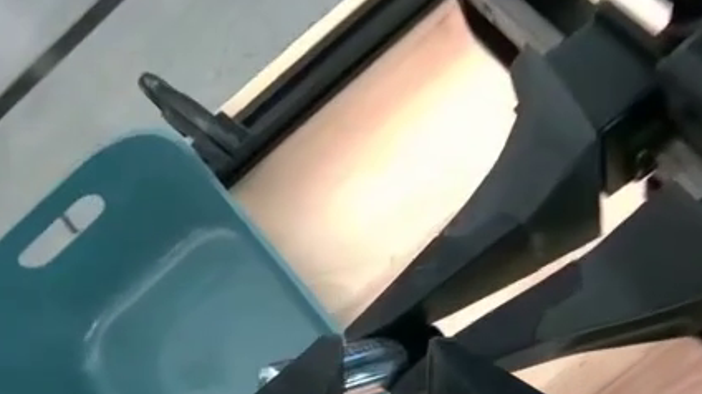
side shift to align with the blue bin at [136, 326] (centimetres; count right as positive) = -12.0
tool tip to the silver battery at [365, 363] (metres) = 0.014
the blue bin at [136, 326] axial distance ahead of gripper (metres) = 0.164
